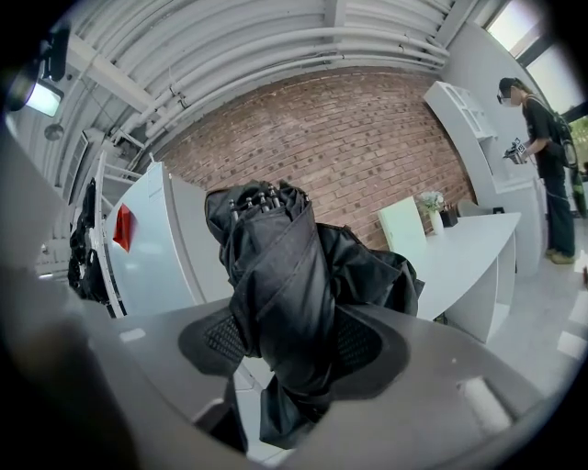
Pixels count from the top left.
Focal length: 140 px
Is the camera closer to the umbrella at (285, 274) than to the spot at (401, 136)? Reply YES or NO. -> YES
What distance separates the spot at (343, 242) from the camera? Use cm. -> around 10 cm
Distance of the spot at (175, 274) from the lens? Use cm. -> around 32 cm
